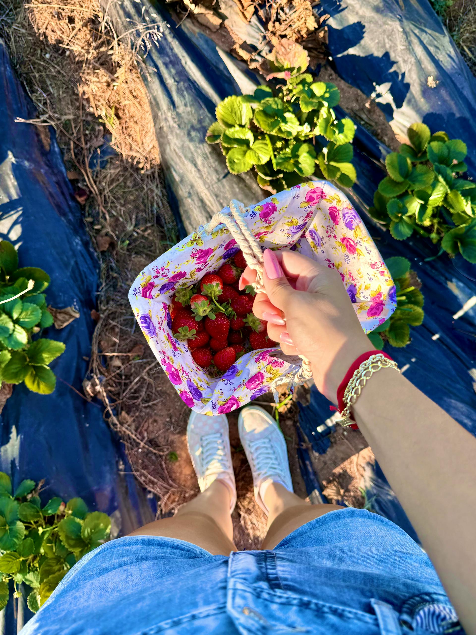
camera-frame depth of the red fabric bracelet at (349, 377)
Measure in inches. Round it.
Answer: Close to 17 in.
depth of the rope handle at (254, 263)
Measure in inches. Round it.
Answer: Close to 19 in.
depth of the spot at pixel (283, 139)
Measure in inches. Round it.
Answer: Close to 28 in.
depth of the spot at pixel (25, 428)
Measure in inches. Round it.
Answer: Close to 28 in.
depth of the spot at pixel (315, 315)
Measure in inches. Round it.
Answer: Close to 18 in.
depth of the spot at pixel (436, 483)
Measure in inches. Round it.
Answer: Close to 14 in.
